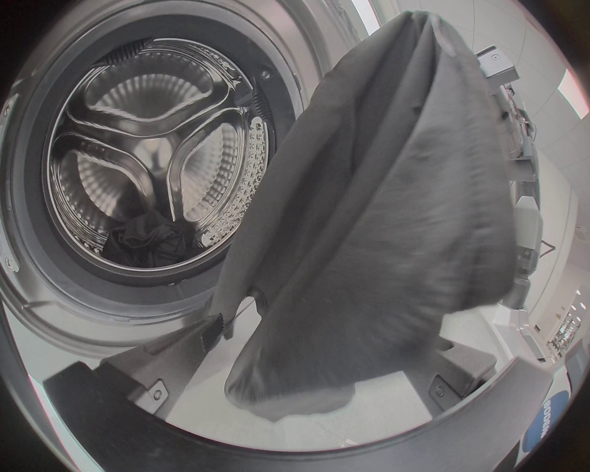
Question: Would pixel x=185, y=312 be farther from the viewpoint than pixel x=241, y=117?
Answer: no

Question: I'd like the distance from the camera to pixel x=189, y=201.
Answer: 37.6 centimeters

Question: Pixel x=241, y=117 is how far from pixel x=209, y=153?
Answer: 13.4 centimeters

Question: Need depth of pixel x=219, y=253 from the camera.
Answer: 25.7 centimeters

